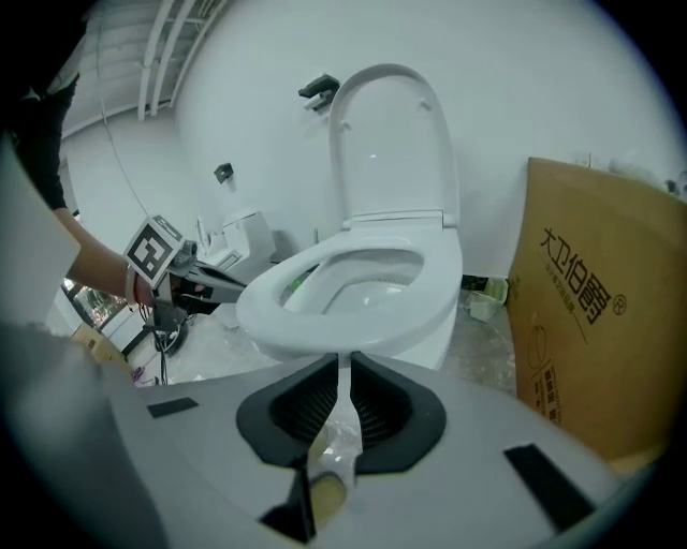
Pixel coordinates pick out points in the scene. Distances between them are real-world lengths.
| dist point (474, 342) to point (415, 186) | 63.8 centimeters |
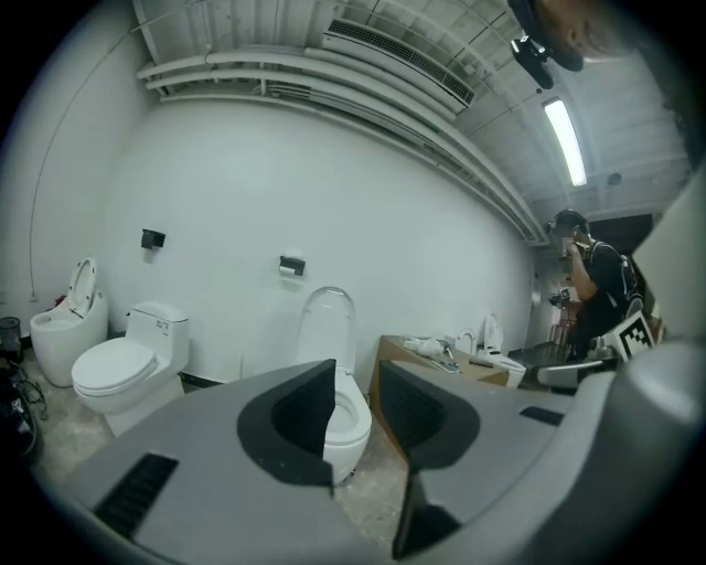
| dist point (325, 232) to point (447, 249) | 125.2 centimeters |
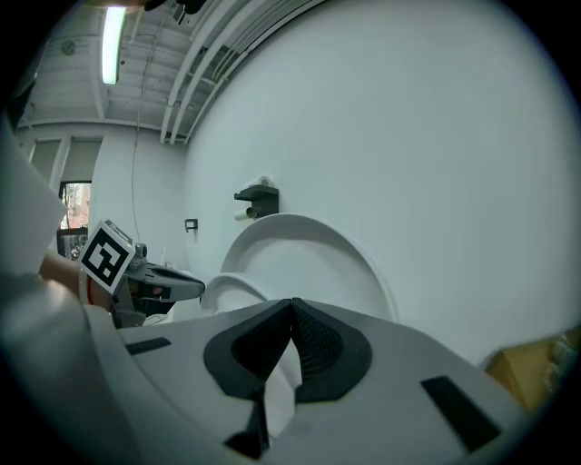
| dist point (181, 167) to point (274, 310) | 281.3 centimeters |
